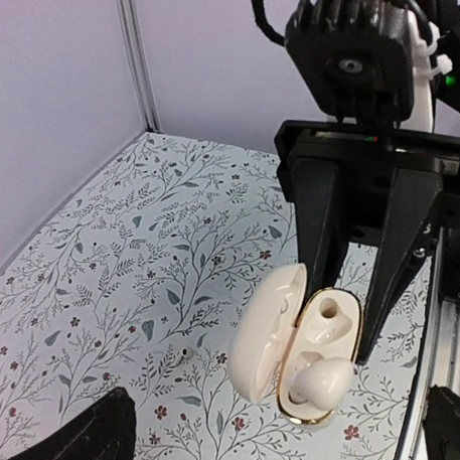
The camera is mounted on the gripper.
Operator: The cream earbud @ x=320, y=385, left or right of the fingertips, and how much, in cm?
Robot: 1.1 to the right
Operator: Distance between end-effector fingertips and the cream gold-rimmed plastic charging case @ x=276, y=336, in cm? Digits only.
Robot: 2.4
